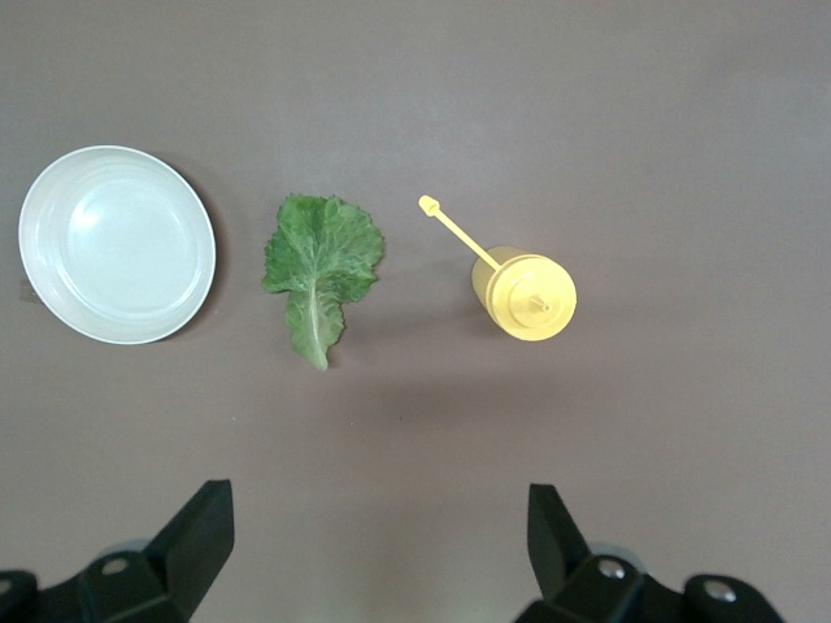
Q1. From the camera's view, compared with the plate located at [117, 234], is the lettuce leaf right or left?
A1. right

Q2. Is the plate located at [117, 234] too wide for fingers limited to a 0.4 meters opening? (Y/N)
A2. N

